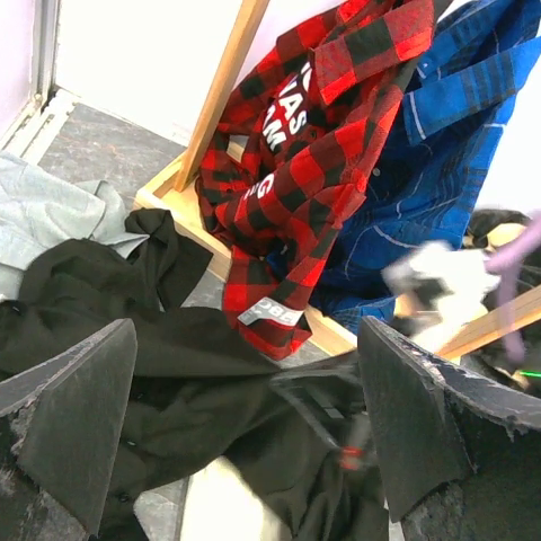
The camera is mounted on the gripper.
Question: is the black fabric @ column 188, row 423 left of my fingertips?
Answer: Yes.

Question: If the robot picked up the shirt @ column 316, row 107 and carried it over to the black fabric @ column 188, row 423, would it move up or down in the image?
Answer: down

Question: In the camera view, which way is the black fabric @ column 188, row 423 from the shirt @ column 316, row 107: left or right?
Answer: left

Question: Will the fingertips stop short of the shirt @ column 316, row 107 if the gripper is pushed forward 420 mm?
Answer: No.

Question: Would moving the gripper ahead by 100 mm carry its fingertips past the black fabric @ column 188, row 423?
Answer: Yes.

